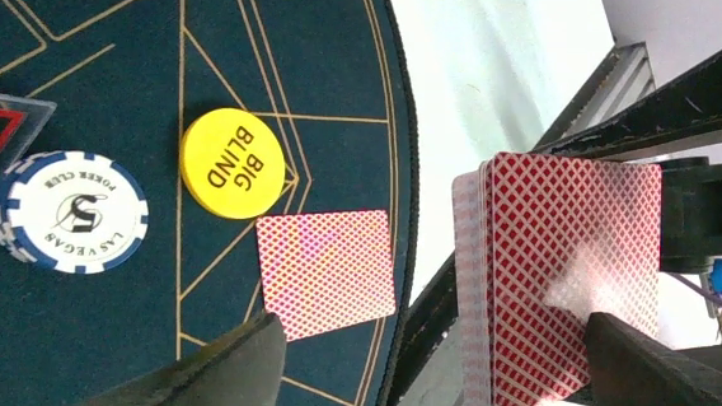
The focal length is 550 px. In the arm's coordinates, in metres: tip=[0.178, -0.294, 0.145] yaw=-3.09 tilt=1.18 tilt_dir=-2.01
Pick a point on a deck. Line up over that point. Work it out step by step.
Deck: at (557, 281)
Spot straight below the gripper: (429, 322)
Error right in the picture ≈ 0.011 m
Error up in the picture ≈ 0.010 m
Picture right, in the arm's axes = (cos(yaw), sin(yaw)) = (cos(-3.09), sin(-3.09)) = (-0.999, -0.052)
Picture up, in the arm's axes = (-sin(yaw), cos(yaw)) = (0.052, -0.999)
Move = error right × picture right + error up × picture up = 0.011 × (-0.999, -0.052) + 0.010 × (0.052, -0.999) = (-0.010, -0.011) m
New position = tip + move = (0.178, -0.294) + (-0.010, -0.011) = (0.168, -0.305) m
Distance to move = √((-0.010)² + (-0.011)²) = 0.015 m
Lined up before moving (within 0.02 m)? 0.015 < 0.02, so yes
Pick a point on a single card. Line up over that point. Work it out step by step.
Single card: at (326, 273)
Spot straight below the gripper: (429, 322)
Error right in the picture ≈ 0.071 m (as if seen from straight overhead; perspective puts the point's pixel left of the landing spot)
Error up in the picture ≈ 0.018 m
Picture right, in the arm's axes = (cos(yaw), sin(yaw)) = (cos(-3.09), sin(-3.09)) = (-0.999, -0.052)
Picture up, in the arm's axes = (-sin(yaw), cos(yaw)) = (0.052, -0.999)
Move = error right × picture right + error up × picture up = 0.071 × (-0.999, -0.052) + 0.018 × (0.052, -0.999) = (-0.070, -0.022) m
New position = tip + move = (0.178, -0.294) + (-0.070, -0.022) = (0.108, -0.316) m
Distance to move = √((-0.070)² + (-0.022)²) = 0.073 m
Lined up before moving (within 0.02 m)? 0.073 ≥ 0.02, so no
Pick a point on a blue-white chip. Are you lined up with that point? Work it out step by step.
Blue-white chip: at (71, 211)
Spot straight below the gripper: (429, 322)
Error right in the picture ≈ -0.058 m
Error up in the picture ≈ 0.034 m
Picture right, in the arm's axes = (cos(yaw), sin(yaw)) = (cos(-3.09), sin(-3.09)) = (-0.999, -0.052)
Picture up, in the arm's axes = (-sin(yaw), cos(yaw)) = (0.052, -0.999)
Move = error right × picture right + error up × picture up = -0.058 × (-0.999, -0.052) + 0.034 × (0.052, -0.999) = (0.060, -0.031) m
New position = tip + move = (0.178, -0.294) + (0.060, -0.031) = (0.238, -0.325) m
Distance to move = √(0.060² + (-0.031)²) = 0.068 m
Lined up (within 0.02 m)? 0.068 ≥ 0.02, so no
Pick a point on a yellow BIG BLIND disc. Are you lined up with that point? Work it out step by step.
Yellow BIG BLIND disc: at (233, 163)
Spot straight below the gripper: (429, 322)
Error right in the picture ≈ 0.012 m (as if seen from straight overhead; perspective puts the point's pixel left of the landing spot)
Error up in the picture ≈ 0.066 m
Picture right, in the arm's axes = (cos(yaw), sin(yaw)) = (cos(-3.09), sin(-3.09)) = (-0.999, -0.052)
Picture up, in the arm's axes = (-sin(yaw), cos(yaw)) = (0.052, -0.999)
Move = error right × picture right + error up × picture up = 0.012 × (-0.999, -0.052) + 0.066 × (0.052, -0.999) = (-0.009, -0.067) m
New position = tip + move = (0.178, -0.294) + (-0.009, -0.067) = (0.169, -0.361) m
Distance to move = √((-0.009)² + (-0.067)²) = 0.068 m
Lined up (within 0.02 m)? 0.068 ≥ 0.02, so no
